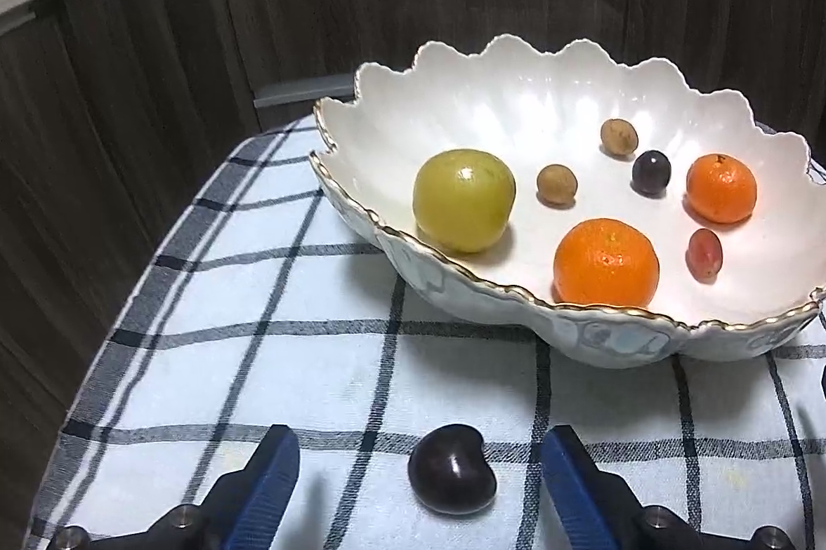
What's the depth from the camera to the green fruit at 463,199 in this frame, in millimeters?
173
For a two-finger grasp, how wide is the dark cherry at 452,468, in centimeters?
2.4
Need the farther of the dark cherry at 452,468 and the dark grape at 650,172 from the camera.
dark grape
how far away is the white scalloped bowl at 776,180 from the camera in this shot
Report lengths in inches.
7.3
